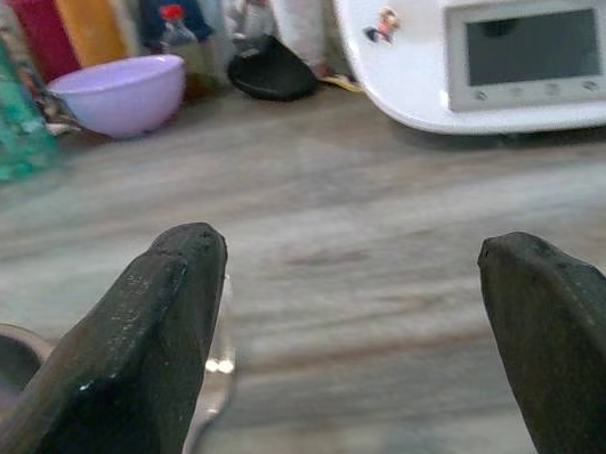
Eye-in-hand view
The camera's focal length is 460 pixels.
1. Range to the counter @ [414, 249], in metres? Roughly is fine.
0.26
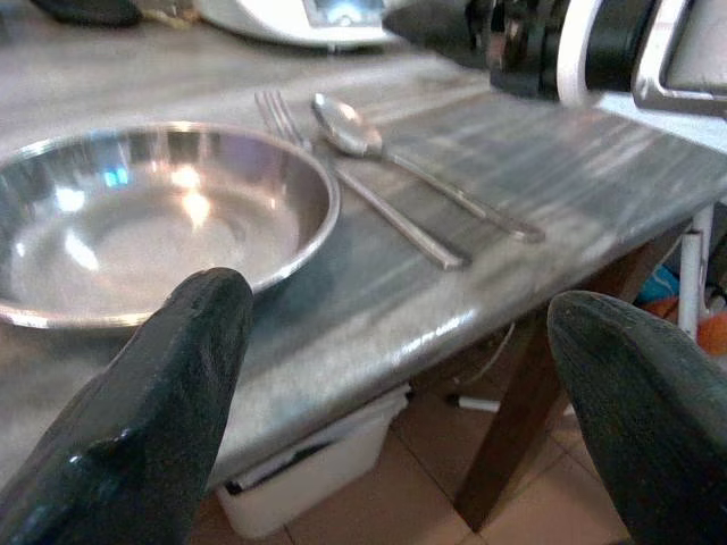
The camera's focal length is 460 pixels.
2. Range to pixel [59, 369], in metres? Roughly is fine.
0.16
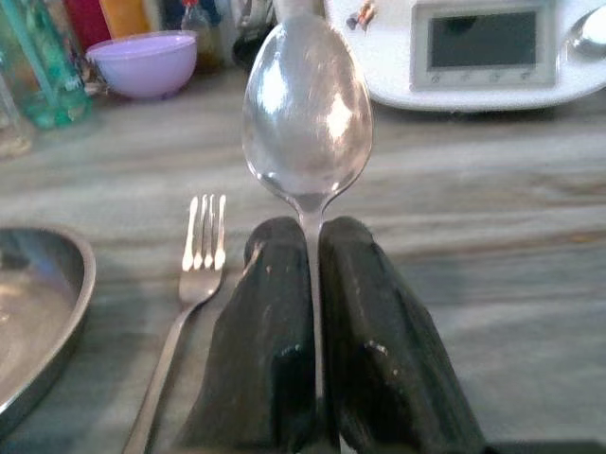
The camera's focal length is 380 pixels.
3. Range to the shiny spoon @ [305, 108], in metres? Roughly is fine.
0.12
